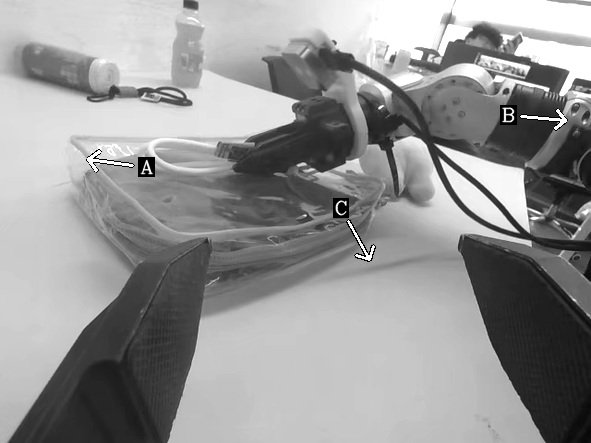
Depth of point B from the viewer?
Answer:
283 millimetres
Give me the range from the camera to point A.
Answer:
257 millimetres
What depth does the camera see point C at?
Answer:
305 millimetres
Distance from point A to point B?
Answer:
363 millimetres
